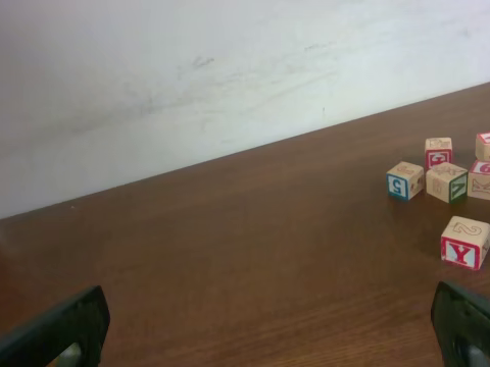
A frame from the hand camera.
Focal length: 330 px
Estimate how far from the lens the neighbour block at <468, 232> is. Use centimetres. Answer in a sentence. Along the camera's viewing axis, the neighbour block at <468, 232> is 28.4 cm out.
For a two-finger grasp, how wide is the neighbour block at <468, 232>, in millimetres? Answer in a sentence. For the neighbour block at <468, 232>, the width is 39 mm.
